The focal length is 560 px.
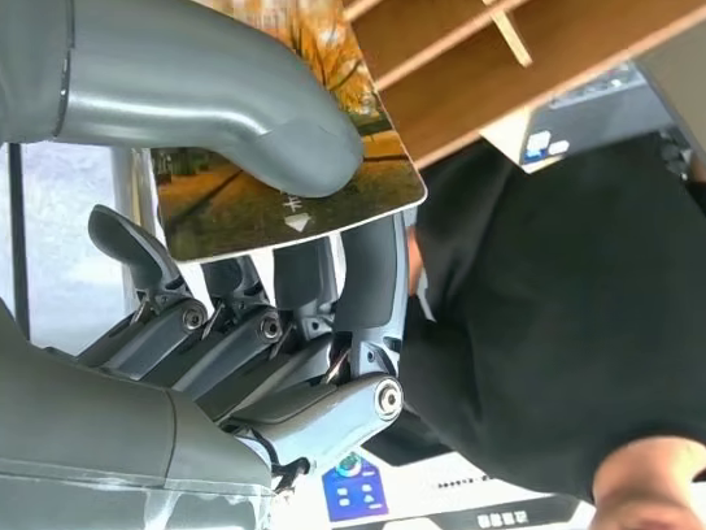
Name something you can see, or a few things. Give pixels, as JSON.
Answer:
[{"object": "card", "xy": [349, 208]}]

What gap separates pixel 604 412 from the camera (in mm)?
562

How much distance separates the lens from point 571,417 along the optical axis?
1.867 ft

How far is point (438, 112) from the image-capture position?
192mm

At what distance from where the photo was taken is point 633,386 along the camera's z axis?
56.0 centimetres

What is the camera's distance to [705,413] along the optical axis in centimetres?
54.7

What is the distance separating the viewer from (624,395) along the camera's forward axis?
0.560 meters
